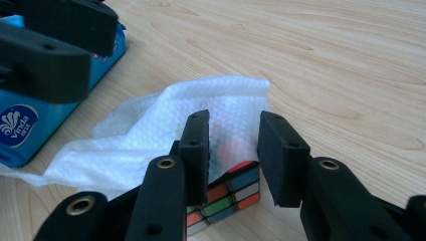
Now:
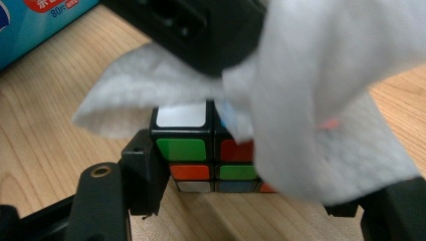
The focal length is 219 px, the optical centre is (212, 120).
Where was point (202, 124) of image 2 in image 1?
hidden
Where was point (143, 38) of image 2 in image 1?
hidden
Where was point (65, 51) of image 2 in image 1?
[78, 127]
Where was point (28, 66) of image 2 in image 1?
[54, 145]
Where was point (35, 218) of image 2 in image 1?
on the gripper
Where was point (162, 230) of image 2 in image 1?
out of view
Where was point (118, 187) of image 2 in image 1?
on the gripper
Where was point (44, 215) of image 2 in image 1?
on the gripper
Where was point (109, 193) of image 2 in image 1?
on the gripper
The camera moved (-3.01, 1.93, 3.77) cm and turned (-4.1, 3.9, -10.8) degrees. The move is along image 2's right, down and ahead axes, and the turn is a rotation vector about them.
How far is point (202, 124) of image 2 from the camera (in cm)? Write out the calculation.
Match in image 1: hidden, so can't triangulate
Estimated depth ≈ 6.6 cm
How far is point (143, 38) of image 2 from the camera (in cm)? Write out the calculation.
Match in image 1: hidden, so can't triangulate
Estimated depth ≈ 17.9 cm
